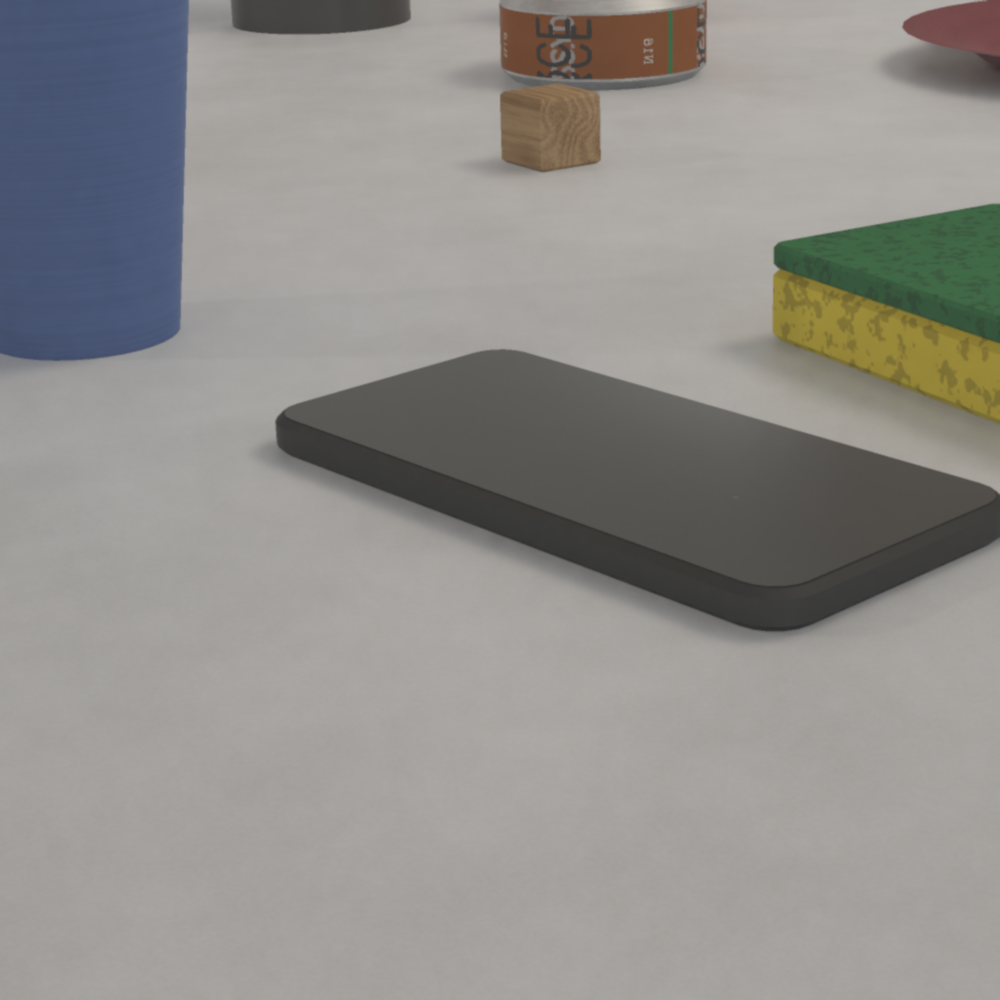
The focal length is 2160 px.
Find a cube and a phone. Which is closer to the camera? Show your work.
Cube: at (550, 127), depth ≈ 71.6 cm
Phone: at (648, 485), depth ≈ 41.4 cm
Depths: 41.4 < 71.6
Closer: phone
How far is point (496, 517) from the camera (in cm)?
41.1
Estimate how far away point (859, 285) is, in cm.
49.6
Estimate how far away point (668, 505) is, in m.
0.404
